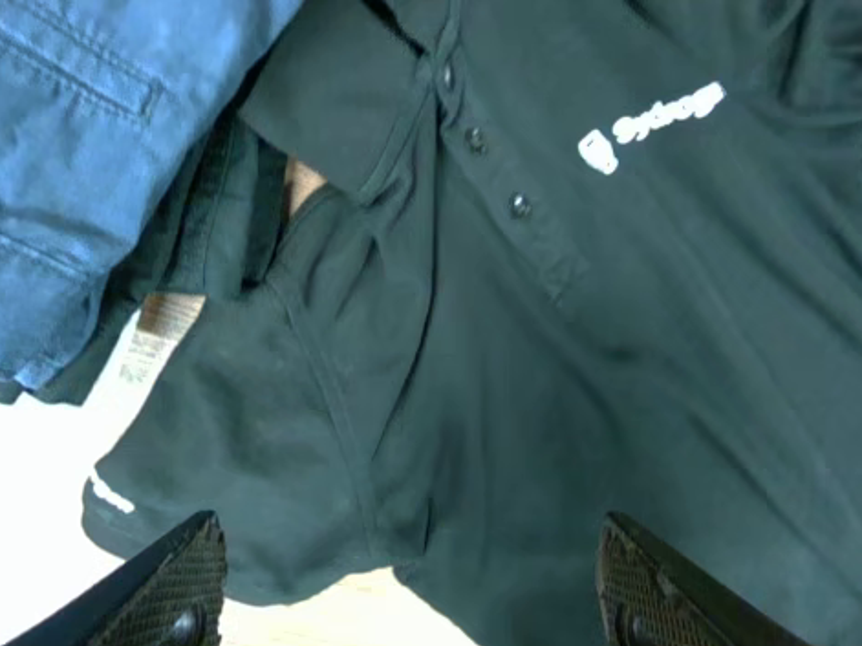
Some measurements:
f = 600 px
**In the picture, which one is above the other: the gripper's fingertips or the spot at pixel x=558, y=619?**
In the picture, the gripper's fingertips are above the spot at pixel x=558, y=619.

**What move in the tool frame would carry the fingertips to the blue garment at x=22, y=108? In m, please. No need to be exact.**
Measured from the fingertips in the tool frame, the blue garment at x=22, y=108 lies 0.12 m left, 0.05 m up and 0.12 m forward.

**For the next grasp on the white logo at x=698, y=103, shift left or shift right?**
To bring the tool in line with the white logo at x=698, y=103, nudge it right.

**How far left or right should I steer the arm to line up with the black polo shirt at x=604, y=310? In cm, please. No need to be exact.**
Centering the tool tip on the black polo shirt at x=604, y=310 calls for a sideways translation of 10 cm right.

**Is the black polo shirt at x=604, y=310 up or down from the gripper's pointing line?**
To aim directly at the black polo shirt at x=604, y=310, the end effector must shift, in its own frame, down.

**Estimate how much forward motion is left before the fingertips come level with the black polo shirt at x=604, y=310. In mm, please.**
Measured along the approach axis, the fingertips are short of the black polo shirt at x=604, y=310 by 223 mm.

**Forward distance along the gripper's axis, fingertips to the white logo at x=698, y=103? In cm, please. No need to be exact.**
Along the gripper's pointing direction, the white logo at x=698, y=103 lies ahead of the fingertips by 24 cm.

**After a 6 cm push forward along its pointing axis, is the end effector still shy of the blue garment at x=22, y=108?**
yep

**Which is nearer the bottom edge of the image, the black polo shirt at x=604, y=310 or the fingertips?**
The fingertips are closer to the bottom edge than the black polo shirt at x=604, y=310.

